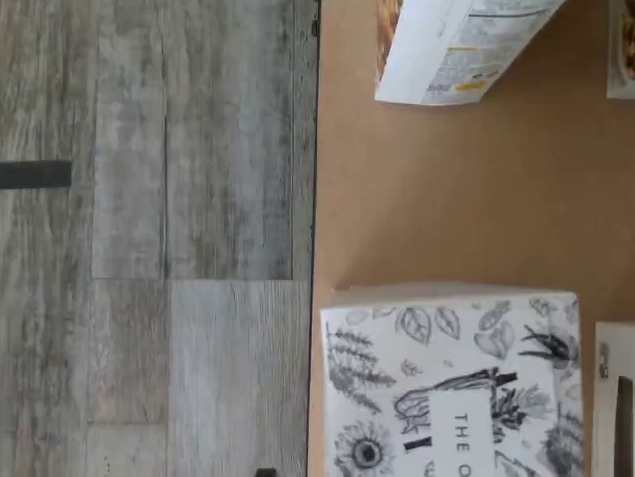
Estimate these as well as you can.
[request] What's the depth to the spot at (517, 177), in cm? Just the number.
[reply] 33.0
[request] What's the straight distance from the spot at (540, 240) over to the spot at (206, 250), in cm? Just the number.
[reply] 21.3
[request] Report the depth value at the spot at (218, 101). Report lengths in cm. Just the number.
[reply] 41.2
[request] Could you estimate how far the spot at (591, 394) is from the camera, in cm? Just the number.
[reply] 32.2
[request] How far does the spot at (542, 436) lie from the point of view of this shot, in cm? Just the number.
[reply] 14.3
